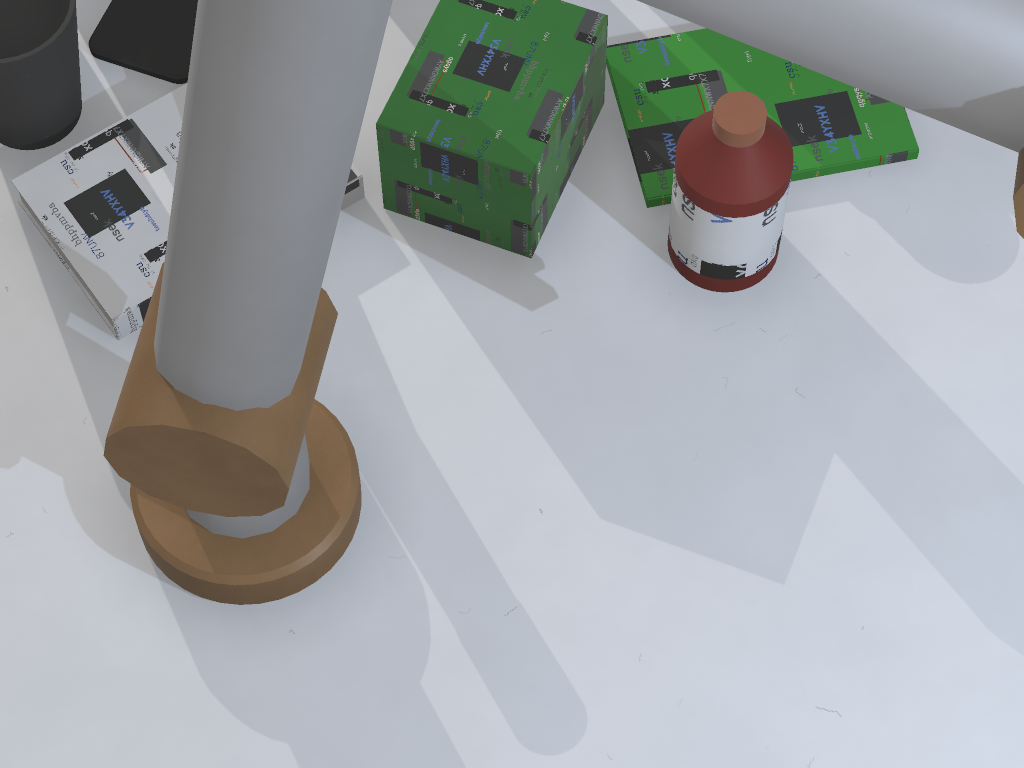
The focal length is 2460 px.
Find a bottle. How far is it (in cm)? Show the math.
Location: (729, 195)
Endpoints: (673, 185), (787, 197)
Apparent span = sqrt((787 - 673)^2 + (197 - 185)^2) = 115 px
Physical span ≈ 6.7 cm
Distance = focal length * physical span / apparent span = 2460 * 6.7 / 115 = 143.3 cm
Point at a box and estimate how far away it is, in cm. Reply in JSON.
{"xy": [493, 117], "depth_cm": 144.6}
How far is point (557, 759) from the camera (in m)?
1.351
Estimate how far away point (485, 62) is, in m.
1.465
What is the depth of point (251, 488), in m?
1.278
